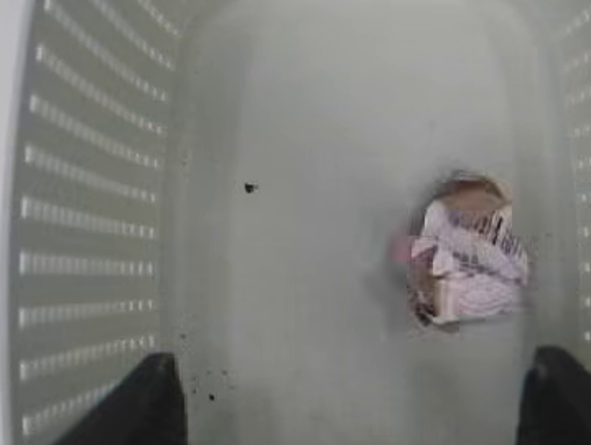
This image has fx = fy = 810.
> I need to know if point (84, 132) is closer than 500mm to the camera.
yes
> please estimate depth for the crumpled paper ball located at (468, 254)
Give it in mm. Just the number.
234
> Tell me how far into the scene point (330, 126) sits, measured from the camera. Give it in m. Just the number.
0.259
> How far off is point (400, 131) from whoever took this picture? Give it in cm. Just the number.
25.8
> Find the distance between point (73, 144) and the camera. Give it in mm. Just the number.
203
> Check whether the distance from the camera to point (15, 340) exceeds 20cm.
no
